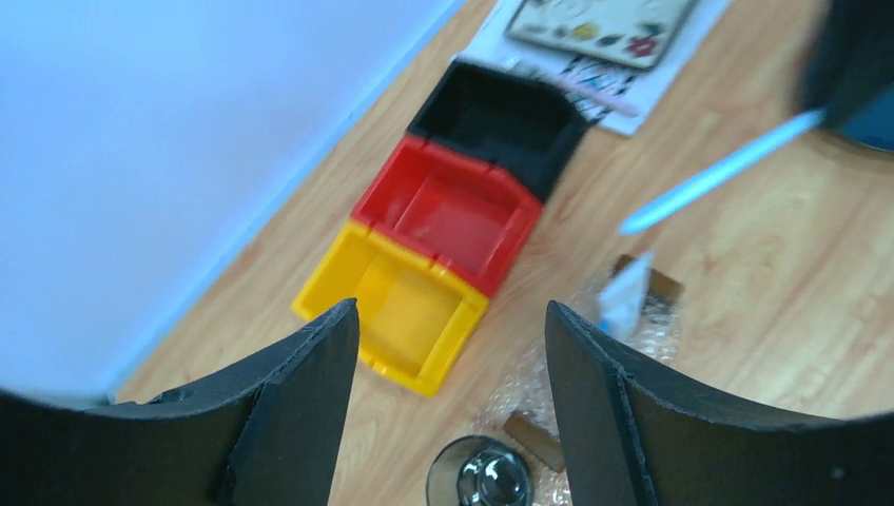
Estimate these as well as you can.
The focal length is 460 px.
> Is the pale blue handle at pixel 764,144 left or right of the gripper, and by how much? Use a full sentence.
In the left-right direction, the pale blue handle at pixel 764,144 is displaced from the claw by 157 millimetres to the right.
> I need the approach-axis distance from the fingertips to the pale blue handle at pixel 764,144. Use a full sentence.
Along the tool axis, the pale blue handle at pixel 764,144 sits beyond the tool tip by 107 millimetres.
